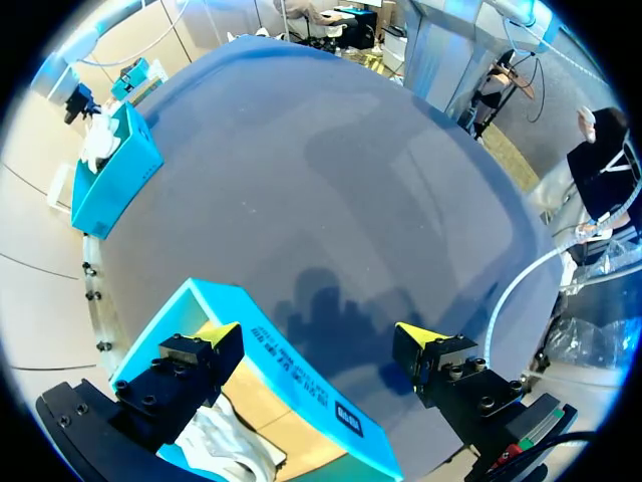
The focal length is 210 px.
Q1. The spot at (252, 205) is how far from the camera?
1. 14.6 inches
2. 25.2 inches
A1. 1.

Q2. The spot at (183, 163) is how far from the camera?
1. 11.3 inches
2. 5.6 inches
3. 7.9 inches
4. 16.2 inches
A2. 4.

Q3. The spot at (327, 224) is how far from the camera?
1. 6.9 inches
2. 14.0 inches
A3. 2.

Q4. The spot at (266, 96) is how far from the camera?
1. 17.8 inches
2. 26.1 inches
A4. 1.

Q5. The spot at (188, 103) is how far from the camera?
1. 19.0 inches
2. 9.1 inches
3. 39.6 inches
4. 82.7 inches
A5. 1.

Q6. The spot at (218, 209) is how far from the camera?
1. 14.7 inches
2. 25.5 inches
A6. 1.

